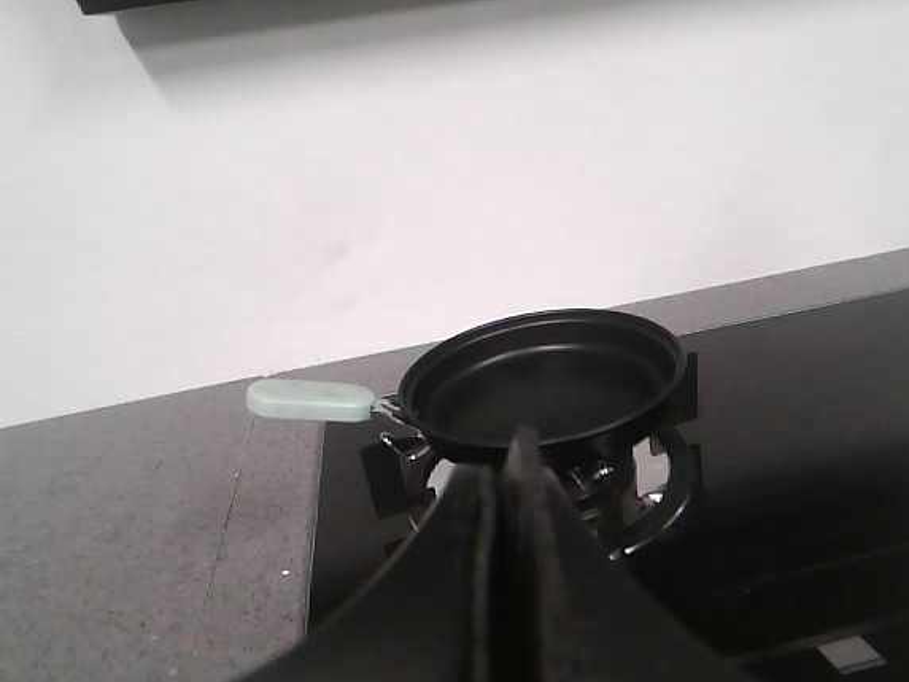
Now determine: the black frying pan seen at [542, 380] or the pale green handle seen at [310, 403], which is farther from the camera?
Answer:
black frying pan
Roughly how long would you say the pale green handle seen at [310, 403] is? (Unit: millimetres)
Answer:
66
